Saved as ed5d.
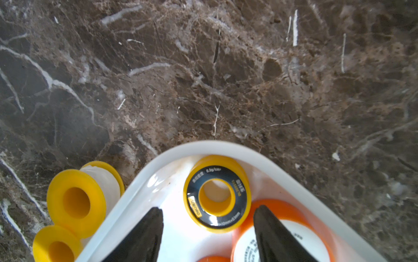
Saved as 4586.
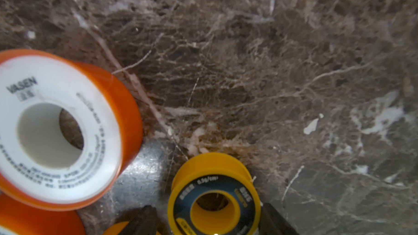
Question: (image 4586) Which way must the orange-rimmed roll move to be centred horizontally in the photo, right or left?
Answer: Right

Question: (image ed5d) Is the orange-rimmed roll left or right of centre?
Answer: Right

